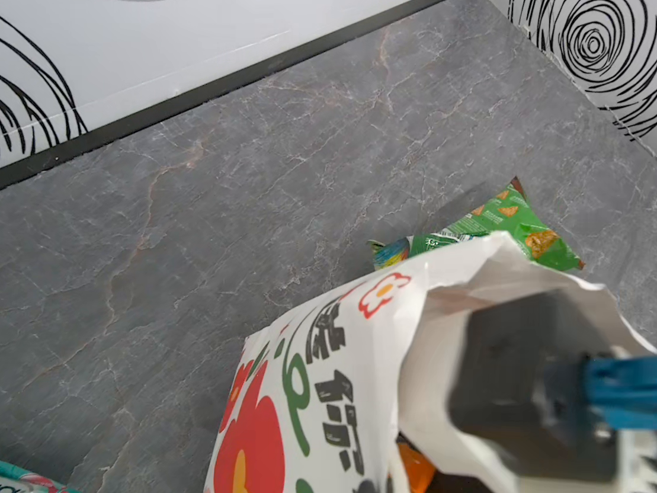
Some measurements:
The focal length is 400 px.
Question: Distance of point 93,346 relative to point 131,228? [cm]
Answer: 10.8

Question: Distance of point 629,39 relative to point 617,263? [cm]
Answer: 31.4

Question: Distance of point 575,154 relative to point 228,329? [cm]
Answer: 47.4

Question: With point 93,346 as zero, what's the depth of point 506,129? [cm]
Answer: 13.9

Question: Camera distance of point 617,263? [cm]
Answer: 43.1

Question: In terms of distance from the camera, by what margin does point 575,154 exceed point 228,329? [cm]
Answer: 11.9

